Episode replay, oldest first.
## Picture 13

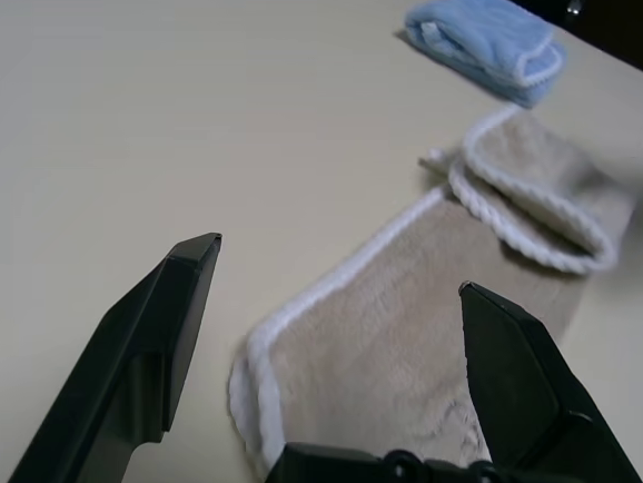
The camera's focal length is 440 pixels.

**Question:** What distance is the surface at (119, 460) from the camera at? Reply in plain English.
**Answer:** Seen from the camera, the surface at (119, 460) lies at a depth of 7.3 centimetres.

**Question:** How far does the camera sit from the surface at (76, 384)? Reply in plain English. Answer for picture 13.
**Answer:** The z-distance from the camera to the surface at (76, 384) is 6.8 centimetres.

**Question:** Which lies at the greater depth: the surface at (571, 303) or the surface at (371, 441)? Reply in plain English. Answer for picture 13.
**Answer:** Between the surface at (571, 303) and the surface at (371, 441), the more distant from the lens is the surface at (571, 303).

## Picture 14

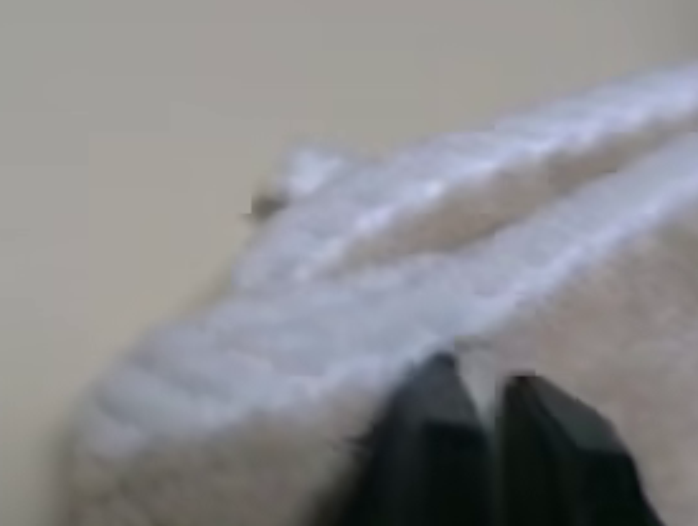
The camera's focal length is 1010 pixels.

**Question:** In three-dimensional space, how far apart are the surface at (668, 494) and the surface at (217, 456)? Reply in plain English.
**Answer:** Measured point to point, the surface at (668, 494) and the surface at (217, 456) are 5.4 centimetres apart.

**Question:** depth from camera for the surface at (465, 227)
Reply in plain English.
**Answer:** From the viewpoint of this photo, the surface at (465, 227) is 14.1 centimetres away.

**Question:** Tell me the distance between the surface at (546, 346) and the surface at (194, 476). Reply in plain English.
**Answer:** As the crow flies, the surface at (546, 346) to the surface at (194, 476) is 4.9 centimetres.

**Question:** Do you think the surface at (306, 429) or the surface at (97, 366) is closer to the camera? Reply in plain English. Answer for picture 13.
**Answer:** Of the surface at (97, 366) and the surface at (306, 429), the one nearer the lens is the surface at (97, 366).

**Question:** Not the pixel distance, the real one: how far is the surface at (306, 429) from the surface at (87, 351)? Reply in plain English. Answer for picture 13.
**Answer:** The surface at (306, 429) and the surface at (87, 351) sit about 13.4 centimetres from each other.

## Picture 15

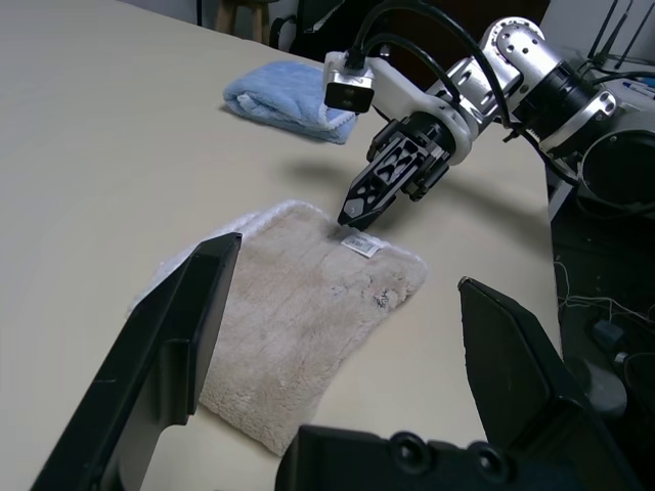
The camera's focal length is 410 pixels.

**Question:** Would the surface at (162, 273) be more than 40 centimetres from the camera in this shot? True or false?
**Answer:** false

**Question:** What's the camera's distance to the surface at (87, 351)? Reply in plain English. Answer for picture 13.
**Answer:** Looking through the camera, the surface at (87, 351) is about 7.4 centimetres away.

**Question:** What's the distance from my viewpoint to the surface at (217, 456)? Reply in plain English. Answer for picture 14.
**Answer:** From where the picture was taken, the surface at (217, 456) is about 10.6 centimetres away.

